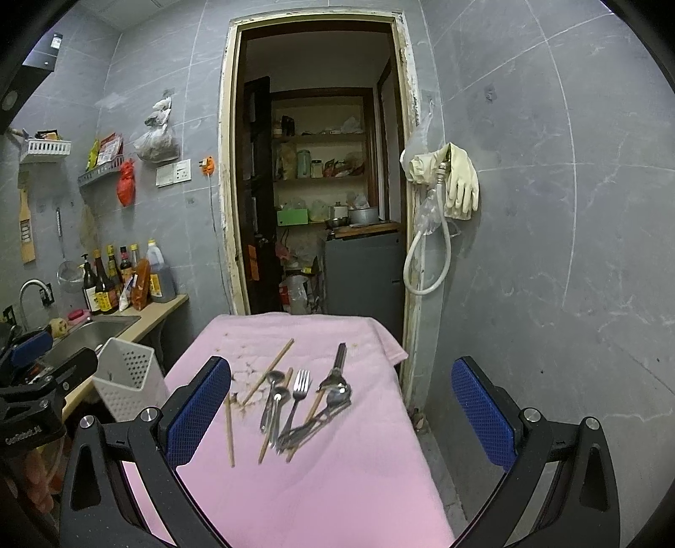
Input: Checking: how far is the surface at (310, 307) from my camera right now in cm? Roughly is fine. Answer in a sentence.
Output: The z-distance from the camera to the surface at (310, 307) is 199 centimeters.
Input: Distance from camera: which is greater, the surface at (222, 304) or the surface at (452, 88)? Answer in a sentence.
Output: Comparing how far the surface at (222, 304) and the surface at (452, 88) are from the camera, the farther is the surface at (222, 304).
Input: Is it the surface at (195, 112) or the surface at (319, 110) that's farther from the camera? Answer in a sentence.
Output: Of the pair the surface at (195, 112) and the surface at (319, 110), the one farther out is the surface at (319, 110).
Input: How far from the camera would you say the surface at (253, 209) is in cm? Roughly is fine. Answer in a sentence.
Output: The photo places the surface at (253, 209) at a depth of 167 centimeters.
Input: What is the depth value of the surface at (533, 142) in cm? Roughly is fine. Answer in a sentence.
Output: In camera coordinates, the surface at (533, 142) has a depth of 40 centimeters.
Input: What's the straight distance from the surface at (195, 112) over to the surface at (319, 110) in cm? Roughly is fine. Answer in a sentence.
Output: Measured in 3D, the distance from the surface at (195, 112) to the surface at (319, 110) is 154 centimeters.
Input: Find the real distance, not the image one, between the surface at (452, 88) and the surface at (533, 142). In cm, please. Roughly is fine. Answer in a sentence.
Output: The vector from the surface at (452, 88) to the surface at (533, 142) has a length of 47 centimeters.
